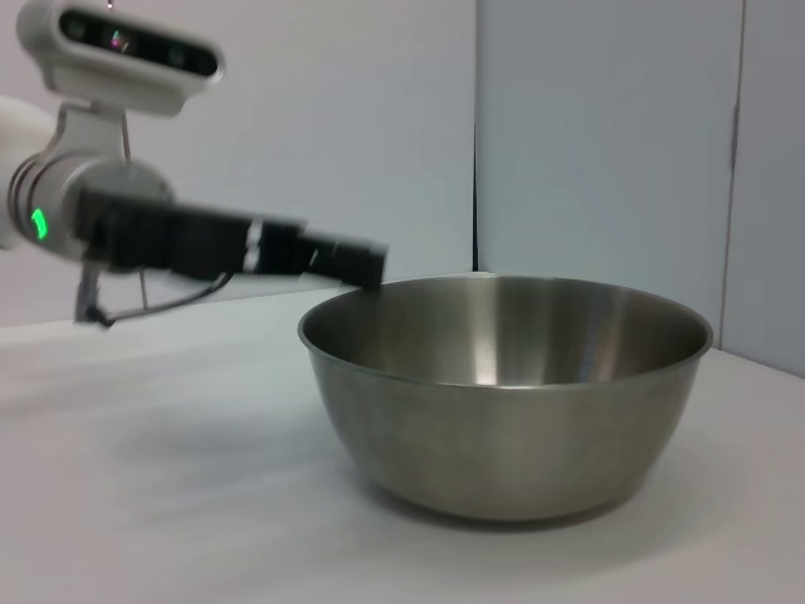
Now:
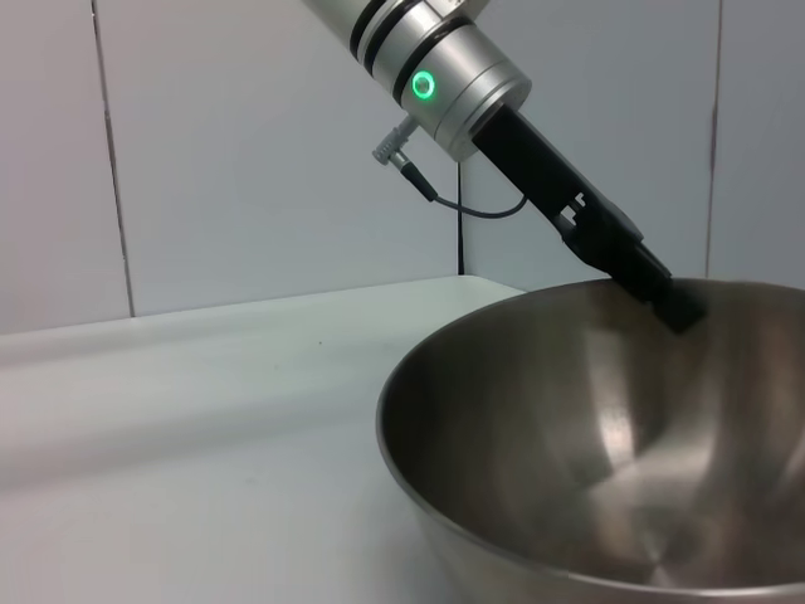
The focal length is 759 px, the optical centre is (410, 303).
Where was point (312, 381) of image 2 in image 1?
hidden
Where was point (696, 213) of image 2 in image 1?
[715, 212]
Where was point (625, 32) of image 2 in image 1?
[646, 26]
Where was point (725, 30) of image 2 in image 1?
[748, 26]
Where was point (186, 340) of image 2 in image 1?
[198, 334]
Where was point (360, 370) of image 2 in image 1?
hidden
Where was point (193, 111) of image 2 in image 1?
[207, 104]
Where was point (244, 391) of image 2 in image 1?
[254, 387]
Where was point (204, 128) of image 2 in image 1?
[218, 121]
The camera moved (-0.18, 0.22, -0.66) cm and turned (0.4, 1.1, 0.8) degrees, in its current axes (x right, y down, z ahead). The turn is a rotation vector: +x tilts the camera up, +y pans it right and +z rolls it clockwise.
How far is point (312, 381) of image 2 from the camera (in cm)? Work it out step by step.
In image 1: hidden, so can't triangulate
Depth: about 60.8 cm
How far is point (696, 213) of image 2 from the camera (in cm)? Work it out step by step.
In image 1: (715, 212)
Lens distortion: small
Corrected for the turn = (715, 212) rotated by (-0.4, -1.1, -0.8) degrees = (697, 214)
Disparity in x = 697 - 696 = 1 px, too small to triangulate
Depth: about 64.5 cm
